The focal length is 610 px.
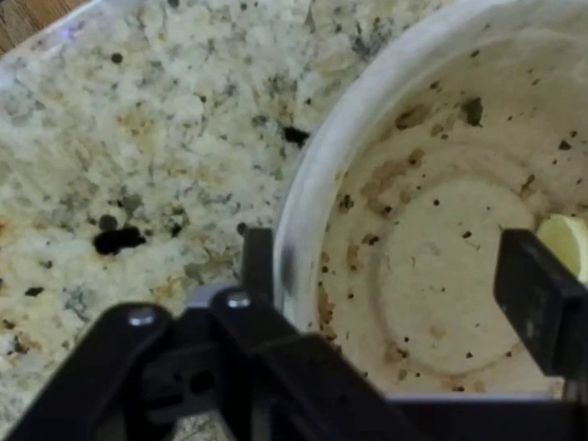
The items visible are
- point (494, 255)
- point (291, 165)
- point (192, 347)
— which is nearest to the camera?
point (192, 347)

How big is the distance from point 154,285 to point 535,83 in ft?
0.530

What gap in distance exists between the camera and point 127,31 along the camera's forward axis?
21.3cm

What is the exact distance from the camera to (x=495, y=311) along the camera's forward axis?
25.8 centimetres

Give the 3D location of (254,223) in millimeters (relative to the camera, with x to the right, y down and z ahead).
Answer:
(-15, 1, 233)

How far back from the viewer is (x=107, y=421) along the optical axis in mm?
89

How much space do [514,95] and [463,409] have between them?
0.170 meters

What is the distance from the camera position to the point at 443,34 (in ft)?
0.595

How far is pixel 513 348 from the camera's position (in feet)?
0.860

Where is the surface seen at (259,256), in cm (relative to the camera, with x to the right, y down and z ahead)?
(-0.8, 0.9, 14.4)

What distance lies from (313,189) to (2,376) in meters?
0.131

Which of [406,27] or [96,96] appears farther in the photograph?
[406,27]

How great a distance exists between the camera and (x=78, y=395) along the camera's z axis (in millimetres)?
93

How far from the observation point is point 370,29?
0.791 ft

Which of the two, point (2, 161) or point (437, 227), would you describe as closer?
point (2, 161)

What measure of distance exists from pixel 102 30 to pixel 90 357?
0.474 feet

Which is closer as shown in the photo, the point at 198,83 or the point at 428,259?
the point at 198,83

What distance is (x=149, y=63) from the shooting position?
21.6 centimetres

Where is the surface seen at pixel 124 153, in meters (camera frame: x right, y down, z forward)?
(-0.061, -0.024, 0.216)

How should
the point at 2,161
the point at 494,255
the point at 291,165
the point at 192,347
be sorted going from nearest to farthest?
the point at 192,347 → the point at 2,161 → the point at 291,165 → the point at 494,255

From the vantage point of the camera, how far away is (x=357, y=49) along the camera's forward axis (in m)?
0.240

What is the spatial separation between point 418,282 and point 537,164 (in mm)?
71

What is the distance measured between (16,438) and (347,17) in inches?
7.78
